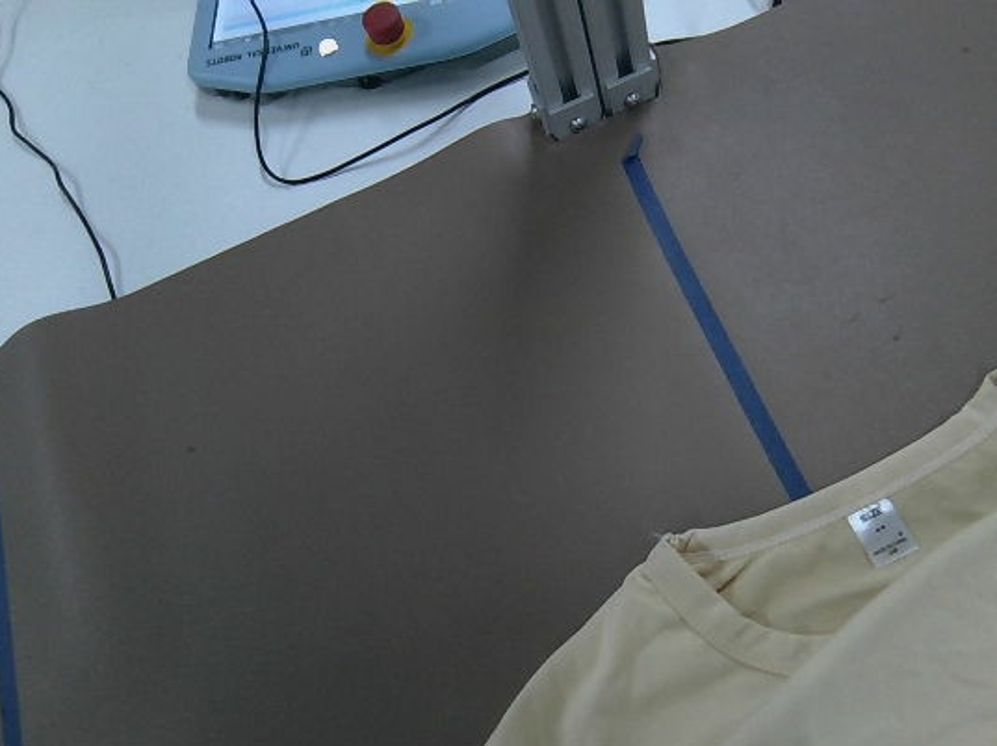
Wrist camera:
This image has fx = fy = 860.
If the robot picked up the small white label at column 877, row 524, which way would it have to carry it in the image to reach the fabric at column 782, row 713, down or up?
down
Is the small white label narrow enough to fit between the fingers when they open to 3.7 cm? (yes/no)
yes
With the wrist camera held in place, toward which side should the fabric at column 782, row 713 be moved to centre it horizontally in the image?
left
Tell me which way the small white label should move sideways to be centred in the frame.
left
